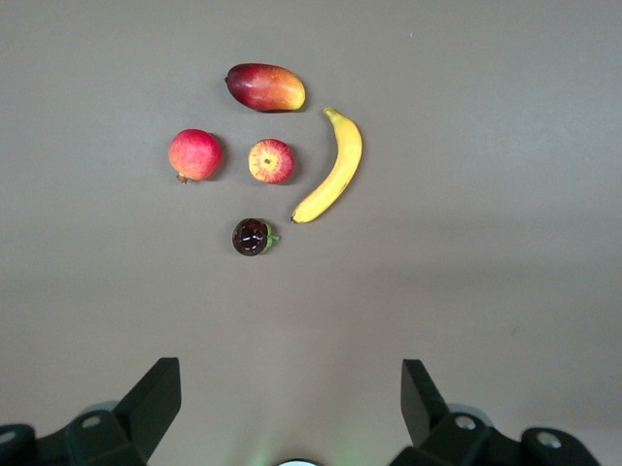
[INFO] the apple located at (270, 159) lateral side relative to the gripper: Left
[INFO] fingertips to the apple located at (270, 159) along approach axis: 41.6 centimetres
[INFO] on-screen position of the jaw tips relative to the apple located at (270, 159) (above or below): Below
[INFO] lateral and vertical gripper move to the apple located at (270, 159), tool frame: Left 5.6 centimetres, up 14.3 centimetres
